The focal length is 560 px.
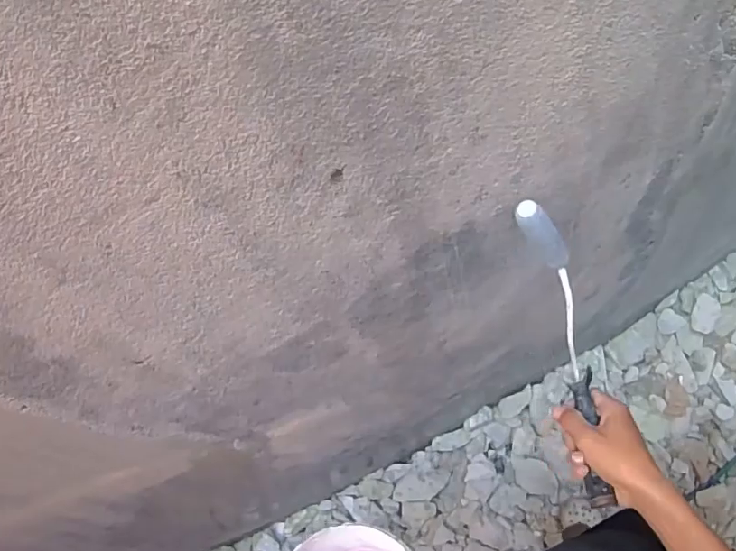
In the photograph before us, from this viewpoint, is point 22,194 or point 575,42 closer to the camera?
point 22,194

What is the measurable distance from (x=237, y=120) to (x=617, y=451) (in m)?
0.415

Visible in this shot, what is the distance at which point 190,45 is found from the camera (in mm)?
315

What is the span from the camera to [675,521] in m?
0.386

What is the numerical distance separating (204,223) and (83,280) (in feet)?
0.383

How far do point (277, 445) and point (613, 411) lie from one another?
635mm

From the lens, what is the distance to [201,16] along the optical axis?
0.302m

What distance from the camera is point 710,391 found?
4.561 feet

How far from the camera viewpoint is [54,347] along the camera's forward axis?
475 millimetres

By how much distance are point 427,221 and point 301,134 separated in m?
0.225

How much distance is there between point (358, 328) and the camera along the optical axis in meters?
0.732

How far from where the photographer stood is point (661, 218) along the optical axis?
0.945 m

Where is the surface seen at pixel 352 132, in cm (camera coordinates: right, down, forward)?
(-1.4, -11.6, 44.3)

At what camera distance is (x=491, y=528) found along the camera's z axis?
1366mm

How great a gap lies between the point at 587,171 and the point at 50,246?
0.604 metres

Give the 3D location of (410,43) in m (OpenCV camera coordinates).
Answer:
(0.029, -0.173, 0.391)

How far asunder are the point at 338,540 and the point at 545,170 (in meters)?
0.506

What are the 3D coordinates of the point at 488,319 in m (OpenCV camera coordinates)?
(0.207, 0.077, 0.947)

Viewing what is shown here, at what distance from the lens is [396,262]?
64.4 cm
